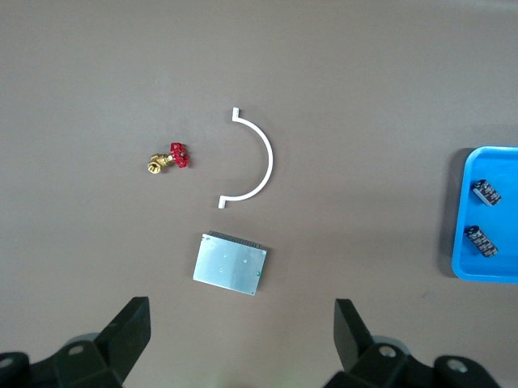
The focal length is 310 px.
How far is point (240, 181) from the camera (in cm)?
63.5
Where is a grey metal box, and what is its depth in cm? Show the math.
Position in the image: (229, 263)
Edges: (198, 254), (261, 271)
Size in pixels = √((261 - 198)² + (271 - 254)²) = 65 px
Actual size ≈ 13.0 cm
Distance = focal length × actual size / size in pixels = 310 × 13.0 / 65 = 62.0 cm
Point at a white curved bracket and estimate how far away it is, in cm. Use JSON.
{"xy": [236, 119], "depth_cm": 60.3}
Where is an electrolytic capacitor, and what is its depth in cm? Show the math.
Position in the image: (475, 234)
Edges: (469, 227), (493, 256)
Size in pixels = √((493 - 469)² + (256 - 227)²) = 38 px
Actual size ≈ 7.4 cm
Distance = focal length × actual size / size in pixels = 310 × 7.4 / 38 = 60.4 cm
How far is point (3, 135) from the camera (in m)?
0.645
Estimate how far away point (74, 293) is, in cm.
68.6
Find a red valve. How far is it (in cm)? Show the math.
Position in the image: (179, 151)
Edges: (175, 142), (184, 167)
Size in pixels = √((184 - 175)² + (167 - 142)²) = 27 px
Actual size ≈ 5.1 cm
Distance = focal length × actual size / size in pixels = 310 × 5.1 / 27 = 58.6 cm
